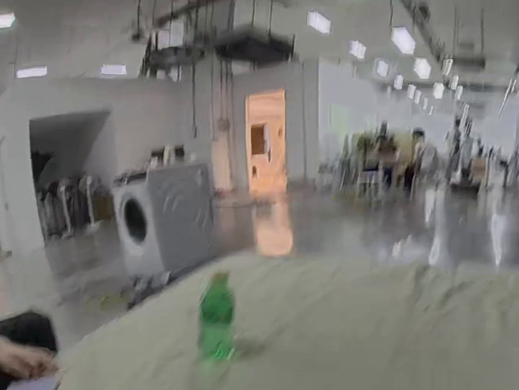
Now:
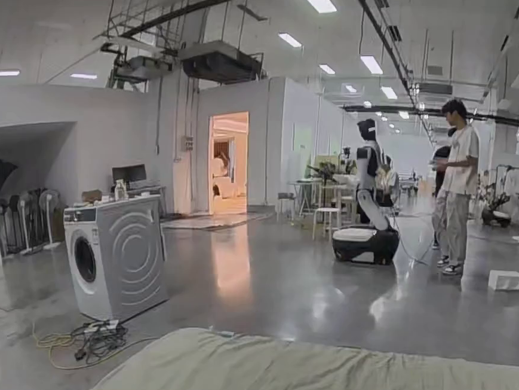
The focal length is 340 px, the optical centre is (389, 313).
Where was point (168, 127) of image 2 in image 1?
[204, 110]
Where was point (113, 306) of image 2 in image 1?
[165, 259]
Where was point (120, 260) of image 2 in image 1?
[170, 218]
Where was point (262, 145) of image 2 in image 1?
[299, 124]
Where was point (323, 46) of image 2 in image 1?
[353, 28]
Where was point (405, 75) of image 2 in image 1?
[437, 51]
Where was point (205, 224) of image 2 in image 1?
[246, 201]
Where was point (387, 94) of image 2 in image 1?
[420, 72]
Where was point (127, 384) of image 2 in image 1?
[192, 290]
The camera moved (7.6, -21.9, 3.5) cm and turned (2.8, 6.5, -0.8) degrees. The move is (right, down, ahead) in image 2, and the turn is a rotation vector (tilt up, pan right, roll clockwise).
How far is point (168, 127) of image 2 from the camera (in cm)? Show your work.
In image 1: (204, 110)
Lens distortion: too large to triangulate
Depth by eye ~ 536.1 cm
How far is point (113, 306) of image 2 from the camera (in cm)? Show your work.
In image 1: (165, 259)
Lens distortion: too large to triangulate
Depth by eye ~ 182.3 cm
